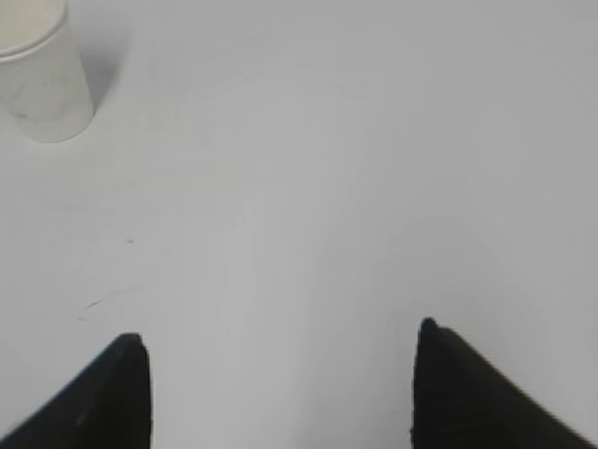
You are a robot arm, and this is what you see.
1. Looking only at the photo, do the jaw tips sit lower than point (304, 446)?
no
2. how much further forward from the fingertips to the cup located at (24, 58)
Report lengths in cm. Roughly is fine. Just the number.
31
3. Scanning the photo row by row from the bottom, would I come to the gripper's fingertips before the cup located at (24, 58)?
yes
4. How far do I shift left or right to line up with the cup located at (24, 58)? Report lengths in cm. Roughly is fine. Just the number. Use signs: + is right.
-15
